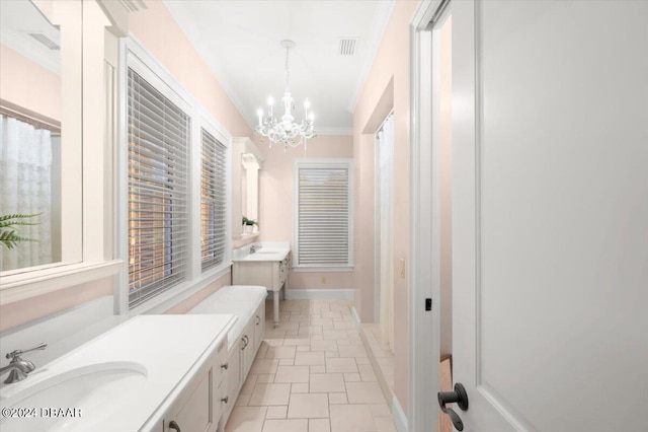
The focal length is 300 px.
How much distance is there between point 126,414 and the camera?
816 mm

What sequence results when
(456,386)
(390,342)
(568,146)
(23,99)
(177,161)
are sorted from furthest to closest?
(390,342), (177,161), (23,99), (456,386), (568,146)

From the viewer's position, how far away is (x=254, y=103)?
409 centimetres

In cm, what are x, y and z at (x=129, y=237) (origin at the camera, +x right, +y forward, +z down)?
(-112, 173, 12)

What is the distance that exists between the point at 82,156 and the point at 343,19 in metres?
2.06

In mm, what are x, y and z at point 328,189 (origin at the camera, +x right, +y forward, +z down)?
(78, 5188, -462)

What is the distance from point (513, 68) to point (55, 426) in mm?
1558

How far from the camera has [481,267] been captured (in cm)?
78

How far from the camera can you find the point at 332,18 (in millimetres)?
2369

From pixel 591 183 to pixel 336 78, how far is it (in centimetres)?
327

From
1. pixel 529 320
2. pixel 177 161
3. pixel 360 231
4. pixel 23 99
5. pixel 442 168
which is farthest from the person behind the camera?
pixel 360 231

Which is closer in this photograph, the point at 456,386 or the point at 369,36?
the point at 456,386

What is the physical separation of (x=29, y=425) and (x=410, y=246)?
1624mm

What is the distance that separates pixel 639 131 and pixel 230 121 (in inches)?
150

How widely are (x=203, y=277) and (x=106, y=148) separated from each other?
1629 millimetres

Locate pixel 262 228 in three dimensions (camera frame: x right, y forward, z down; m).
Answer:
(-1.05, 5.17, 0.22)

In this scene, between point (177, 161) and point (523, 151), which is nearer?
point (523, 151)

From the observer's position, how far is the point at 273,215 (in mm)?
5176

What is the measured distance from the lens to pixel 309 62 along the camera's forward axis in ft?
9.91

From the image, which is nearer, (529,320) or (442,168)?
(529,320)

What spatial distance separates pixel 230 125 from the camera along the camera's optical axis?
3.72 metres

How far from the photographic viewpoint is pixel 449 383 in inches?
67.2

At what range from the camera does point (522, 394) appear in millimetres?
627
